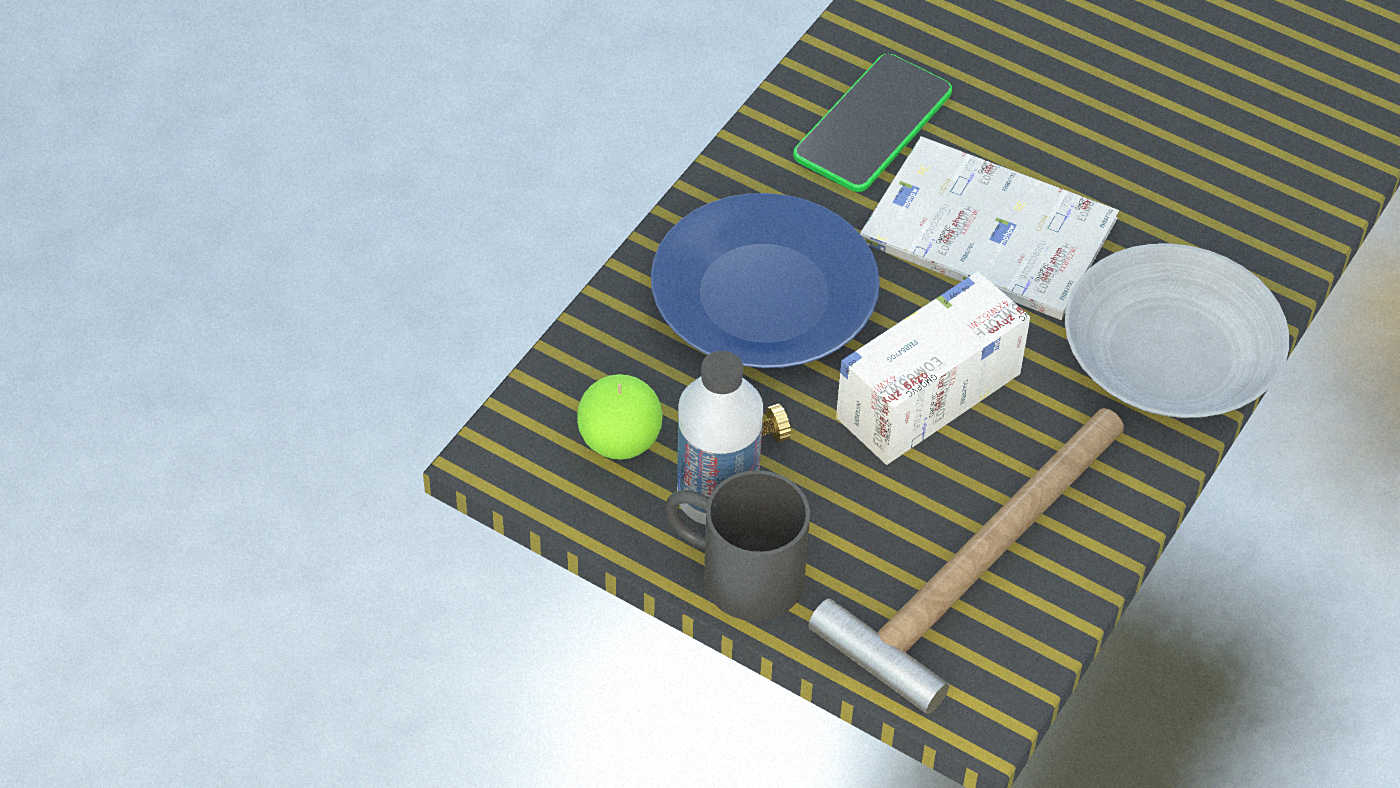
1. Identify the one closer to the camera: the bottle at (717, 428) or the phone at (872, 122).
the bottle
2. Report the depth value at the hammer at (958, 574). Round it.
Approximately 204 centimeters.
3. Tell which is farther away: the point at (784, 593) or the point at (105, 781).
It would be the point at (105, 781).
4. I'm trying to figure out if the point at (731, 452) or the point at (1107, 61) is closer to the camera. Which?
That would be the point at (731, 452).
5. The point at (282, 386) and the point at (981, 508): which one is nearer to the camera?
The point at (981, 508) sits closer.
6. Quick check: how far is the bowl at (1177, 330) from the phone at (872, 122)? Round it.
Roughly 32 centimeters.
